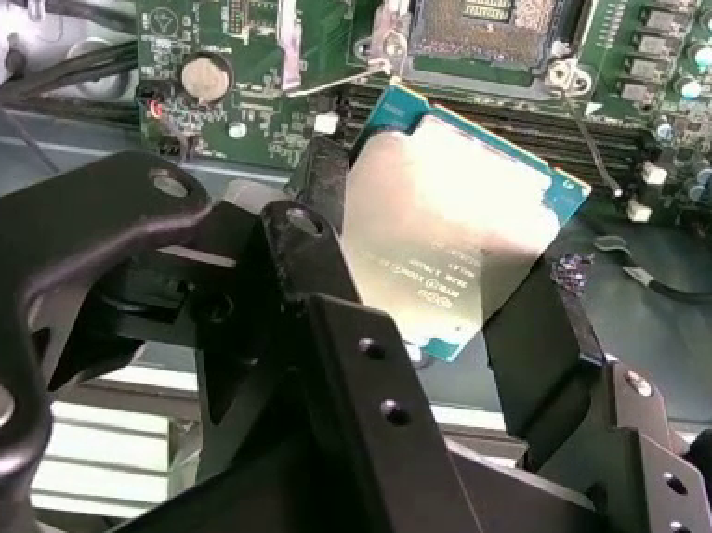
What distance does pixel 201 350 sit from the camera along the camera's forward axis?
114mm

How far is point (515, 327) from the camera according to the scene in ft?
0.472

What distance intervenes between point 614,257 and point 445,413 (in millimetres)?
150

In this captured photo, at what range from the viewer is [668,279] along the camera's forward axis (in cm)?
32.2

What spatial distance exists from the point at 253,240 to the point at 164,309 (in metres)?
0.016

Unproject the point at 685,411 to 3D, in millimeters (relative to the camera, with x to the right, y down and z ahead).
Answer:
(117, 52, 257)

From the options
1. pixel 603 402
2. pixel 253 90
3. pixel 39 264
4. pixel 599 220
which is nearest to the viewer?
pixel 39 264

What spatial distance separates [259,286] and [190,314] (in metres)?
0.013

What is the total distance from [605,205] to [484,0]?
0.375 ft

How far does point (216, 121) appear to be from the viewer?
1.101 feet

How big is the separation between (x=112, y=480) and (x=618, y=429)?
47.7cm

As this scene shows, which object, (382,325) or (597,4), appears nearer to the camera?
(382,325)

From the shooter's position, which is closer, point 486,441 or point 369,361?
point 369,361

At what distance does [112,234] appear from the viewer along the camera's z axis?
0.299ft

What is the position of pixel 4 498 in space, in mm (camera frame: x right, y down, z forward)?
(-29, 20, 62)

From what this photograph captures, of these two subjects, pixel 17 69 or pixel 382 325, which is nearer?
pixel 382 325

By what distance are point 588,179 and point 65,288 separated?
11.59 inches

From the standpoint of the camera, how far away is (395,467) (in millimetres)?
71

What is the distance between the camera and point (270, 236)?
106 mm

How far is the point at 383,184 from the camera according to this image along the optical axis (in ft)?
0.453

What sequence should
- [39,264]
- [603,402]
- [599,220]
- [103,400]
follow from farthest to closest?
1. [599,220]
2. [103,400]
3. [603,402]
4. [39,264]

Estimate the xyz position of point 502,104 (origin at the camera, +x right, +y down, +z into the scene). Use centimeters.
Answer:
(6.5, -7.1, 32.2)

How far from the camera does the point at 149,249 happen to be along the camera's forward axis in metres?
0.099
